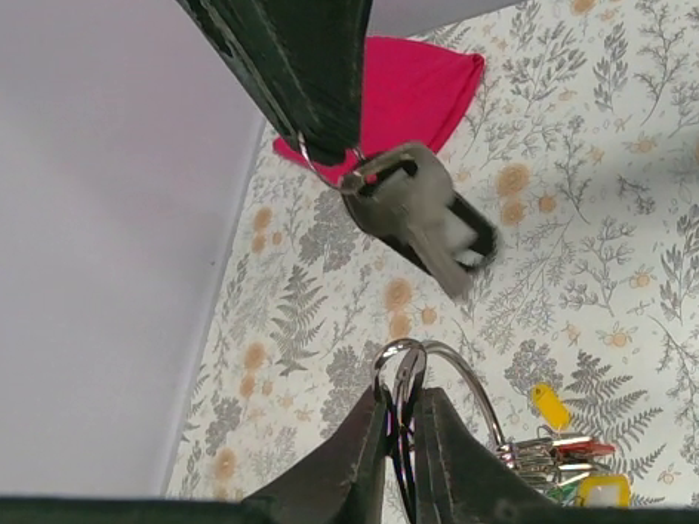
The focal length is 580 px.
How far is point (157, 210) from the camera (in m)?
0.819
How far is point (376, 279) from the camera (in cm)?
69.9
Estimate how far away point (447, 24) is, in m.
0.774
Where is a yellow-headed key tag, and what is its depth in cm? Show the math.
Location: (545, 398)
Edge pixels: (536, 387), (565, 426)
Size in the image = sqrt((565 - 536)^2 + (426 - 387)^2) = 49 px
Actual size ≈ 4.5 cm
Distance from the camera = focal length * actual size / size in the image = 580 * 4.5 / 49 = 53.3 cm
